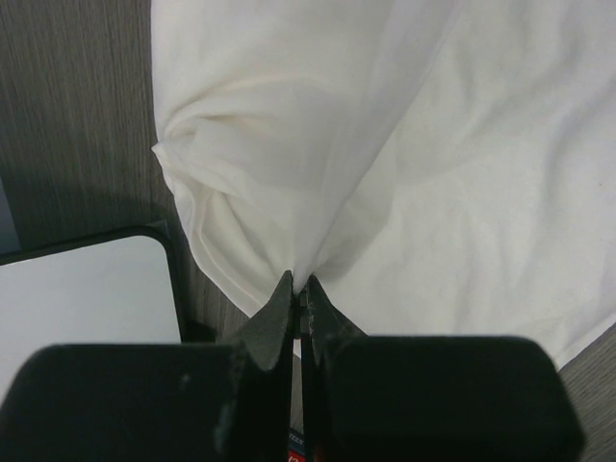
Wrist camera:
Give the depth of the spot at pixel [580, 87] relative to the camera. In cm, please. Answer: ~14.6 cm
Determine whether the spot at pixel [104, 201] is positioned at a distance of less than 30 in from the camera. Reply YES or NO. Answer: YES
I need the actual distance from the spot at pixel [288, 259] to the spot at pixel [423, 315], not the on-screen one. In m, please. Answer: ~0.089 m
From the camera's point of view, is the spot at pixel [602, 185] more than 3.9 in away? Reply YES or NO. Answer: YES
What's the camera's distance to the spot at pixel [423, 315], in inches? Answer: ~9.0 in
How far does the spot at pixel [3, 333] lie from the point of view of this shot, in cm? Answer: ~23.3 cm
